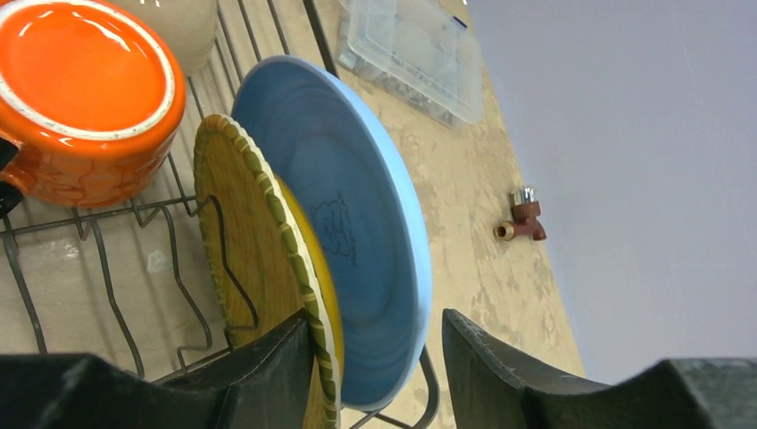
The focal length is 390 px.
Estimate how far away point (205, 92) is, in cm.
32.1
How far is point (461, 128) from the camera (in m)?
0.538
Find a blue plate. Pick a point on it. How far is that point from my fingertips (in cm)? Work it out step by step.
Where the fingertips would meet: at (379, 315), depth ≈ 14.6 cm
Blue plate: at (316, 131), depth ≈ 18.1 cm
Forward = object depth - fingertip depth = 18.1 - 14.6 = 3.5 cm
Right of the fingertips ≈ -3.0 cm
Down from the fingertips ≈ -7.7 cm
Total distance = √(forward² + right² + down²) = √(3.5² + (-3.0)² + (-7.7)²) = 9.0 cm
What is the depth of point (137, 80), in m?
0.186
